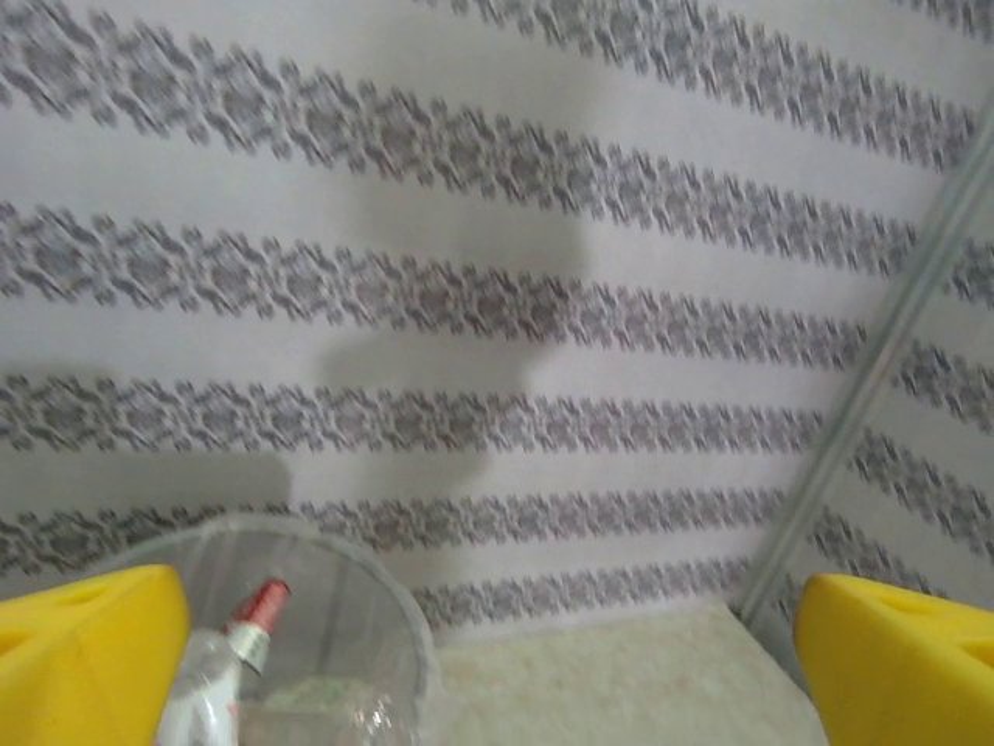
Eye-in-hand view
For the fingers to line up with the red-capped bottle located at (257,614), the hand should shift 7 inches left.
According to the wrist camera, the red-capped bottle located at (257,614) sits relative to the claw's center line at 12 inches down.
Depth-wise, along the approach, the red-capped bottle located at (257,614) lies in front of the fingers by 10 inches.
